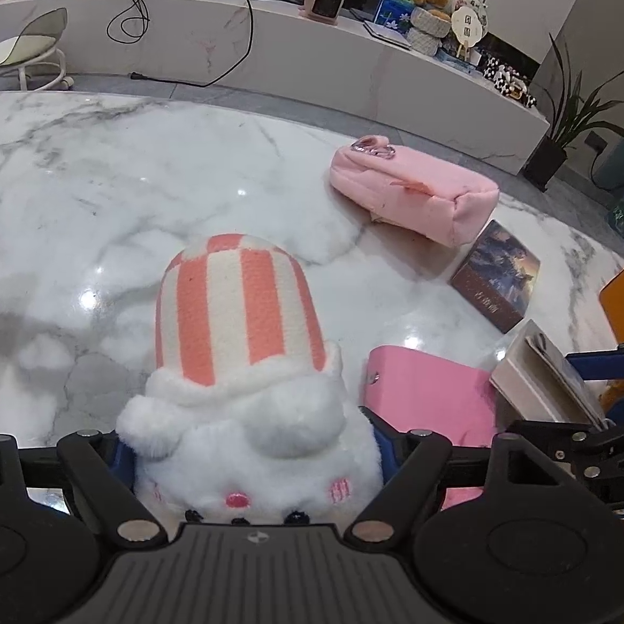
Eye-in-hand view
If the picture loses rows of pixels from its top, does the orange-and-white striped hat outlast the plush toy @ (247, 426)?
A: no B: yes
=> A: no
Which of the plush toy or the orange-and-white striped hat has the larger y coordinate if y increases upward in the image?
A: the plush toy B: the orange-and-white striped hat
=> B: the orange-and-white striped hat
